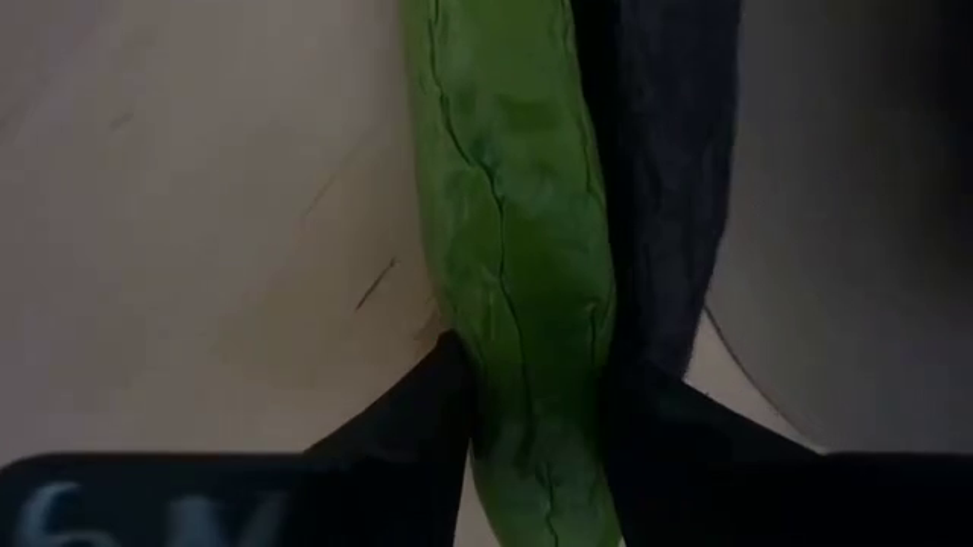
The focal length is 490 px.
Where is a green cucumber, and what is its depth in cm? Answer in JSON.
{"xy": [508, 172], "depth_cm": 8.3}
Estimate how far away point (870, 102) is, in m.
0.16
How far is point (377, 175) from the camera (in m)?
0.12
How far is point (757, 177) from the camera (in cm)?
15.4
